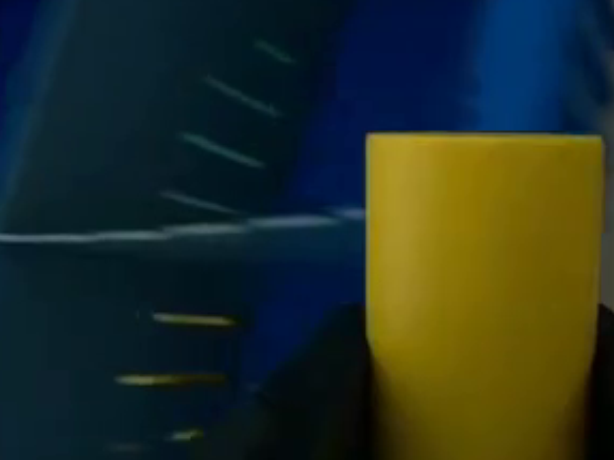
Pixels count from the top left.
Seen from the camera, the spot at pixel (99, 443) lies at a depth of 33.7 cm.
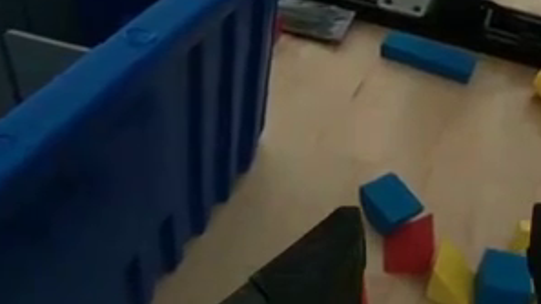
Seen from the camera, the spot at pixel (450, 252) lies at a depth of 37.4 cm.
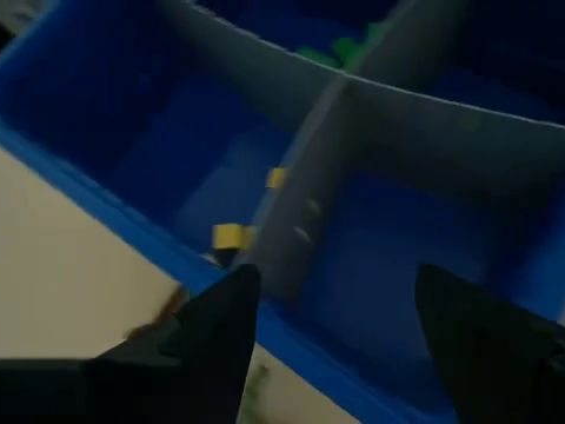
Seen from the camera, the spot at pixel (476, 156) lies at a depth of 34.5 cm.
